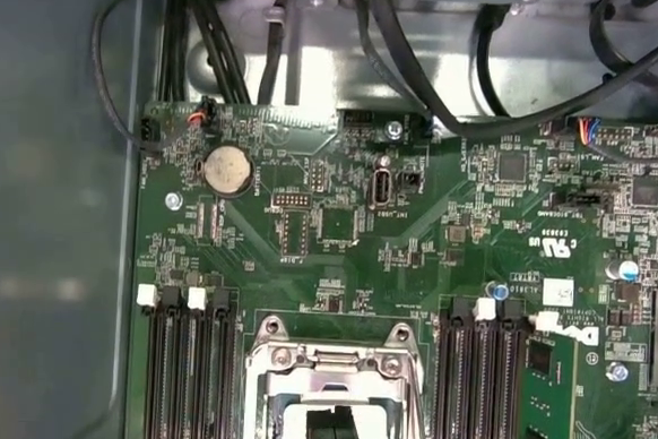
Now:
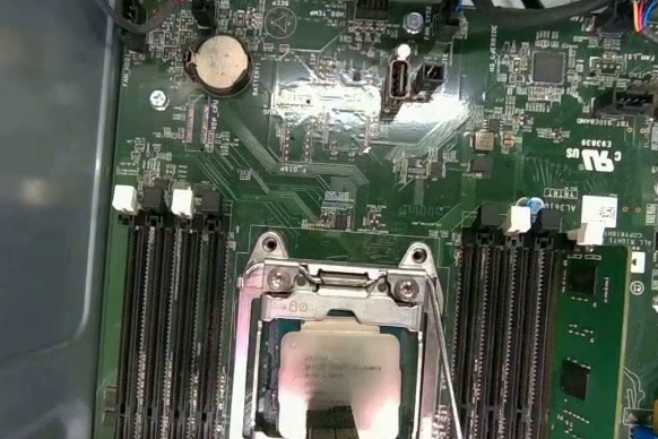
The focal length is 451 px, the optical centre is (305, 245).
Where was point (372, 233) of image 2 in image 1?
[361, 315]
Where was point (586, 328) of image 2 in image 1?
[543, 402]
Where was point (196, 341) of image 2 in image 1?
[210, 411]
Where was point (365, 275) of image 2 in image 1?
[355, 354]
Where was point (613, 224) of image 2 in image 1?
[570, 303]
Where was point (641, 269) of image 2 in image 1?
[595, 342]
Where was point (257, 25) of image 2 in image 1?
[257, 133]
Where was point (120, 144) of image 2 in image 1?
[139, 239]
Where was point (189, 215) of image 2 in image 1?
[202, 308]
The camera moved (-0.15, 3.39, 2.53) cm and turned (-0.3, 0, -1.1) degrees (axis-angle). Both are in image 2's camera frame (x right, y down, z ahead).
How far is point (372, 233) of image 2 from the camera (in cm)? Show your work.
Match in image 1: (361, 315)
Lens distortion: small
Without the rotation = (361, 315) rotated by (0.3, 0, 1.1) degrees = (360, 314)
Shift in y = 314 − 233 = 81 px
Pixels from centre = 314 − 245 = 69 px
Depth = (focal length × move down − pixels from centre × move ahead) / shift = (451 × 3.39 − 69 × 2.53) / 81 = (1528.89 − 174.57) / 81 = 1354.32 / 81 = 16.7 cm
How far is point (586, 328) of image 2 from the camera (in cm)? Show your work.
Match in image 1: (543, 402)
Lens distortion: small
Without the rotation = (543, 402) rotated by (0.3, 0, 1.1) degrees = (540, 404)
Shift in y = 404 − 328 = 76 px
Pixels from centre = 404 − 245 = 159 px
Depth = (focal length × move down − pixels from centre × move ahead) / shift = (451 × 3.39 − 159 × 2.53) / 76 = (1528.89 − 402.27) / 76 = 1126.62 / 76 = 14.8 cm
